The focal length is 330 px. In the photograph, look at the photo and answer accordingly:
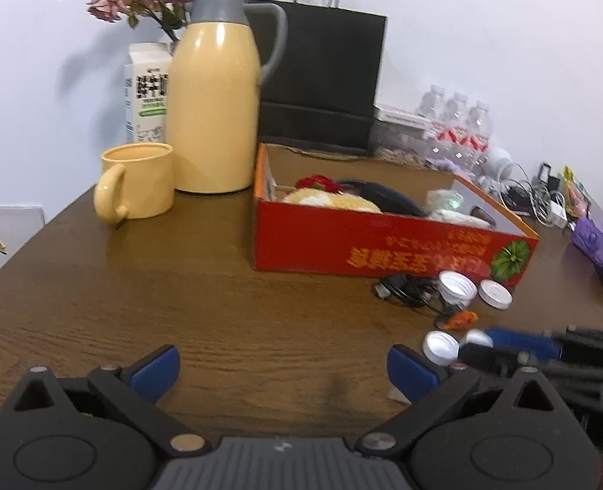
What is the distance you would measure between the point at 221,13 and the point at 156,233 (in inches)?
12.12

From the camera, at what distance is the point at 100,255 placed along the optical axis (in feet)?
0.942

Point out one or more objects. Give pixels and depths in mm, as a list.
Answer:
- black bag (321,79): 527 mm
- jug (214,105): 396 mm
- yellow mug (136,182): 338 mm

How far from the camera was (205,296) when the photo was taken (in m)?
0.258

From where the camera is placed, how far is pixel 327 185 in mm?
339

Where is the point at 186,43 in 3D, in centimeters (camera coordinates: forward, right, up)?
(36.1, -15.0, 27.5)

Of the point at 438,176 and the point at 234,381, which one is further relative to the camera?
the point at 438,176

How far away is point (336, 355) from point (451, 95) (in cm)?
67.8

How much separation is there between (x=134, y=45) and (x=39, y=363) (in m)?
0.510

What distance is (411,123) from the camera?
0.521 meters

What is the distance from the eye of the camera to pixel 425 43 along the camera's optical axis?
0.583 metres

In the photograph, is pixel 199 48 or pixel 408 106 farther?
pixel 408 106

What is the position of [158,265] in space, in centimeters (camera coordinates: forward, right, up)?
(28.7, -13.4, -1.8)

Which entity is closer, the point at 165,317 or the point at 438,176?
the point at 165,317

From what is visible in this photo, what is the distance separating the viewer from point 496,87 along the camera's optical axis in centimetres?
62.7

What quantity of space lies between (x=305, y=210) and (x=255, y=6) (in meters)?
0.322

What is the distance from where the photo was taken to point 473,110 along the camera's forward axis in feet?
2.122

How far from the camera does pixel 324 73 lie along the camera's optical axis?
52.2 centimetres
